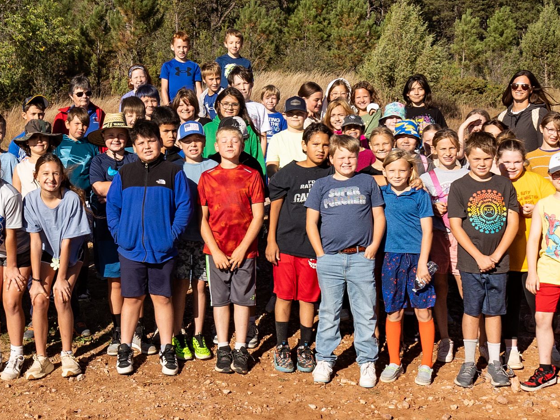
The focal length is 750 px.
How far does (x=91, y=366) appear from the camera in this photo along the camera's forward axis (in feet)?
18.3

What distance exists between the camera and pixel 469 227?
5.25 m

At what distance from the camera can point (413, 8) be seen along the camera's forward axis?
21667 mm

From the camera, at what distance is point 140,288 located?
539 centimetres

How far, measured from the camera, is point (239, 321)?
18.4ft

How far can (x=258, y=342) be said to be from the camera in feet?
20.1

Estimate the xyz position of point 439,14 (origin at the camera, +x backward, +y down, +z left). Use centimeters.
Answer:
(-5119, -1292, -1047)

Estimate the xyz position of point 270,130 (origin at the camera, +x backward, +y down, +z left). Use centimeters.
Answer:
(-732, -77, 10)

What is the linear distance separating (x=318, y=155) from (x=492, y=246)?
53.0 inches

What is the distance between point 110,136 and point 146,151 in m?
0.60

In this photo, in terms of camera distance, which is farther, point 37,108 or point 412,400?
point 37,108

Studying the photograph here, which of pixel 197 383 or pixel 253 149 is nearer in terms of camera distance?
pixel 197 383

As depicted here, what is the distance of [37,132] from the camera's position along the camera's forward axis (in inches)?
227

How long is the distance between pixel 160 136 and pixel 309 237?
4.41 feet

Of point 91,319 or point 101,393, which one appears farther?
point 91,319

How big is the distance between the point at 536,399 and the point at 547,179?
160 cm

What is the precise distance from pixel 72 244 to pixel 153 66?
766 inches

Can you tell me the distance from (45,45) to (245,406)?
77.9ft

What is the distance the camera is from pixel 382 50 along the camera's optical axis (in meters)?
20.8

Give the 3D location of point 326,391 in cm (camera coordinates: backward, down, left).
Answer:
(-522, 126, -32)

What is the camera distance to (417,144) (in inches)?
239
